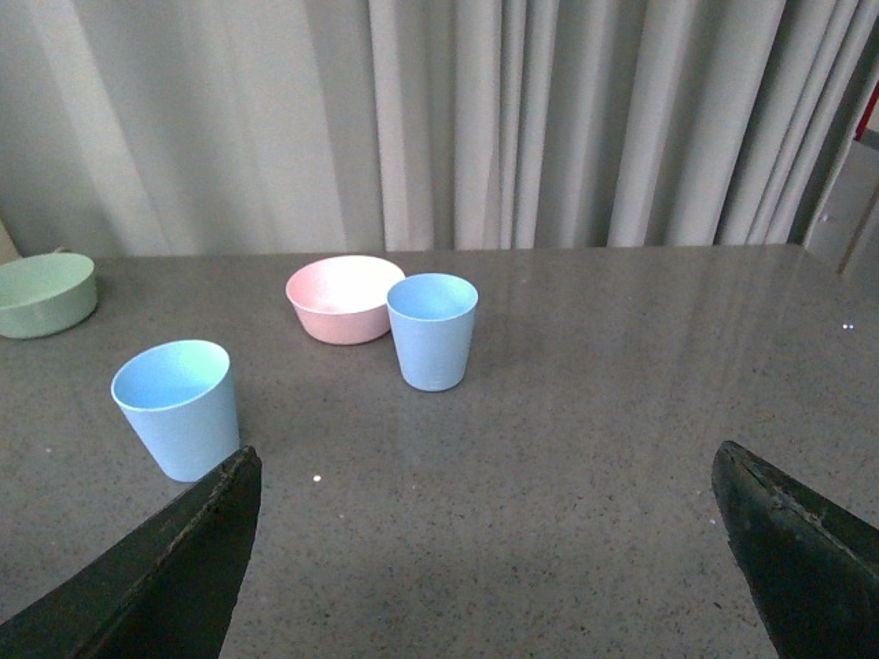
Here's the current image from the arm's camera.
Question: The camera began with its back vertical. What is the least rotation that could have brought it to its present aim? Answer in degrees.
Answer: approx. 33 deg

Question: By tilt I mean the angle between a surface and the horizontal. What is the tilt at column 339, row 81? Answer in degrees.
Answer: approx. 87 deg

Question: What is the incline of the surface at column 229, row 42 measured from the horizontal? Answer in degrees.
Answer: approx. 86 deg

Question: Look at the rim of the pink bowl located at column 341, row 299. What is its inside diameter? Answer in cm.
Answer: approx. 11.0 centimeters

